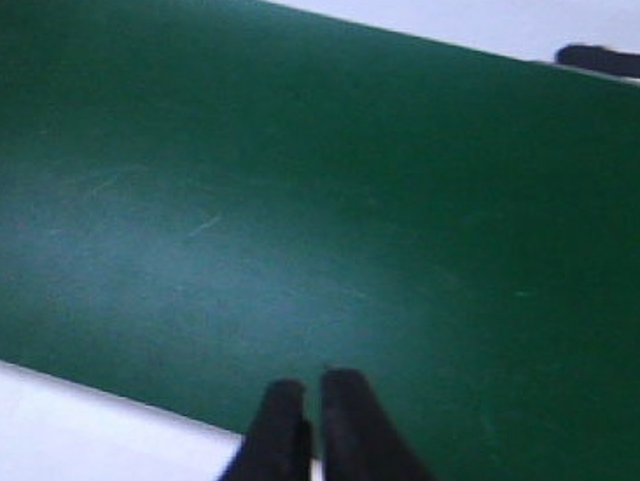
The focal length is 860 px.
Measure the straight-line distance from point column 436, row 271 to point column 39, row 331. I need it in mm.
about 130 mm
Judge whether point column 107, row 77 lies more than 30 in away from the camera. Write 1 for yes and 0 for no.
0
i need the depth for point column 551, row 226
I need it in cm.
about 28.1 cm
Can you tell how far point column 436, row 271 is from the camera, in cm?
about 27.9 cm
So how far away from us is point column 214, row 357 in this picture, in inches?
about 10.8 in
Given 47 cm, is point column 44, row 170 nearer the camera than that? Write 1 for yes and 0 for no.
1
